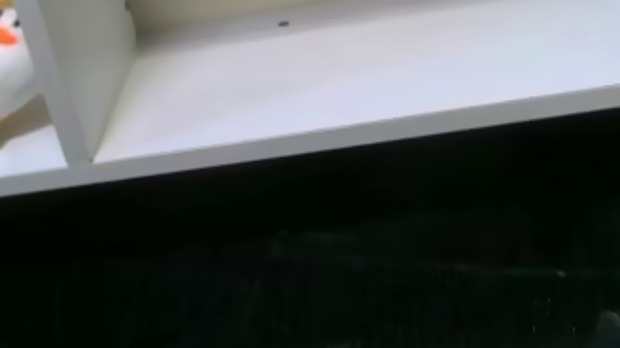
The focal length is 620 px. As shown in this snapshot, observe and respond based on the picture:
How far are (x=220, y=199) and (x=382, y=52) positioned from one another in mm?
147

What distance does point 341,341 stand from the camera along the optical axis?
31.7 centimetres

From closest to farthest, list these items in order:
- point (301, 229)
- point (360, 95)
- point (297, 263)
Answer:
point (360, 95) < point (297, 263) < point (301, 229)

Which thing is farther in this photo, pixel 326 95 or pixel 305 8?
pixel 305 8

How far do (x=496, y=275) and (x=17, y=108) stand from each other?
0.900 feet

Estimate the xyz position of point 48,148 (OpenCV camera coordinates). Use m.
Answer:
(-0.143, -0.013, 0.323)

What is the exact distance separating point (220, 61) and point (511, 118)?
0.18m

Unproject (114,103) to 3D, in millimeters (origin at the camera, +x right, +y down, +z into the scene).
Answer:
(-118, -42, 359)

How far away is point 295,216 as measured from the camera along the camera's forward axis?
0.40 metres

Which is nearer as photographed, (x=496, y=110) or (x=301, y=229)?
(x=496, y=110)

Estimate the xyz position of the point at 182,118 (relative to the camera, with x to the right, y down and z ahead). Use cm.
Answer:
(-7.1, -3.1, 33.8)

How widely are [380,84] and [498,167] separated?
11.9 cm

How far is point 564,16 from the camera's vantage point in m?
0.40

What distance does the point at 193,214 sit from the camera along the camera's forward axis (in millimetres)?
416

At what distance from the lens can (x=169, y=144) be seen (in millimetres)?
314

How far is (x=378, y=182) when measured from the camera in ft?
1.38

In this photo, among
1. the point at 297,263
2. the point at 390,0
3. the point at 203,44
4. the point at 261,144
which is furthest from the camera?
the point at 390,0

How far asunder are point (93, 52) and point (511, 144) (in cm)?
28.2

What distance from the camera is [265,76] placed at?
0.37 m

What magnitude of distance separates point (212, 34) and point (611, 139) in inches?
10.90

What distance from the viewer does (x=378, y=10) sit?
445mm

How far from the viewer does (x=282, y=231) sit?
39.0cm
